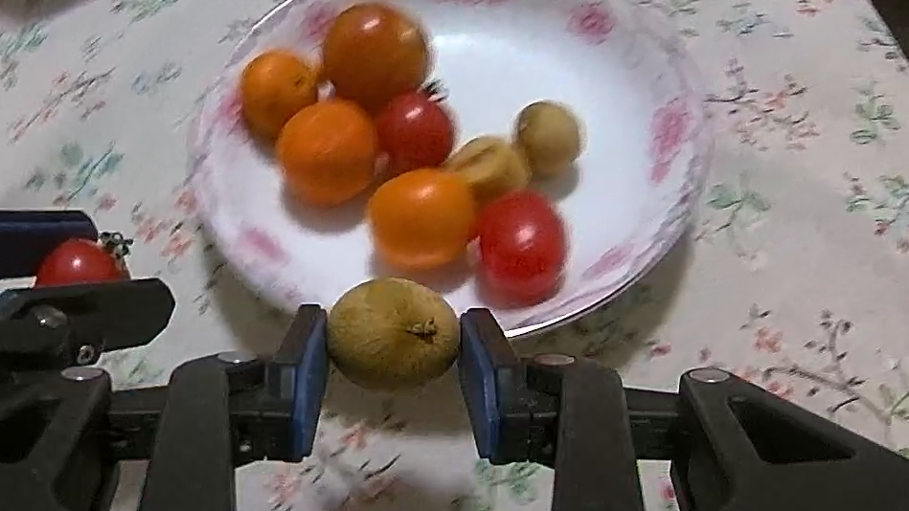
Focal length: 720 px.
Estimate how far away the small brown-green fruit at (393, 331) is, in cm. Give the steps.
True size ≈ 2.2 cm
Edges: (393, 277), (393, 390)
Apparent size = 390 − 277 = 113 px
Distance = focal length × true size ÷ apparent size = 720 × 2.2 ÷ 113 = 14.0 cm
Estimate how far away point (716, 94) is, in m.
0.278
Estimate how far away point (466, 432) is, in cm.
20.8
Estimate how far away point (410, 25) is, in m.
0.265
